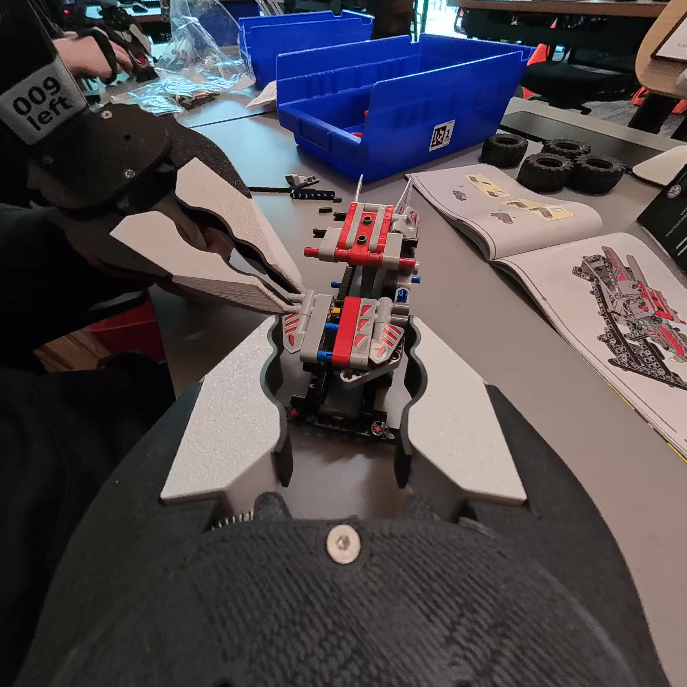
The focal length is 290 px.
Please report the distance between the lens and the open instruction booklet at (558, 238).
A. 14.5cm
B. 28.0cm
B
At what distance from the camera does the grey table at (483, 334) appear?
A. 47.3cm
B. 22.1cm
B
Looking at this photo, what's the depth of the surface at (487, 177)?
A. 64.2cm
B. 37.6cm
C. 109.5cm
B
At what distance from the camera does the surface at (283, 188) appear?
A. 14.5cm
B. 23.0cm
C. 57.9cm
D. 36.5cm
D
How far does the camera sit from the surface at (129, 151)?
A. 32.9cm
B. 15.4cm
B
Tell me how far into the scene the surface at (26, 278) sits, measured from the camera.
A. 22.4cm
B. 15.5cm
A
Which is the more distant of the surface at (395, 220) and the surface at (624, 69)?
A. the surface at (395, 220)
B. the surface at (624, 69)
B
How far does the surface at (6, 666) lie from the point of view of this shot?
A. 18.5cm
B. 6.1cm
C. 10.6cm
C
